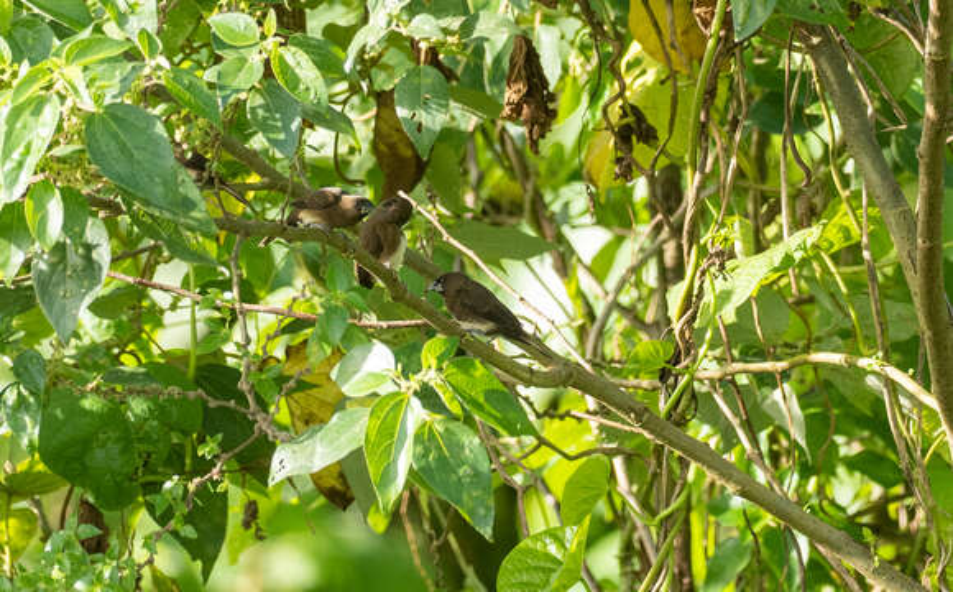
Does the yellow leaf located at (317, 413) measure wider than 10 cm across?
No.

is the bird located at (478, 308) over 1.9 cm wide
Yes.

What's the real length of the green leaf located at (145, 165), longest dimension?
I'd say 12 cm.

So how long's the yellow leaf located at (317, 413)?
It measures roughly 18 cm.

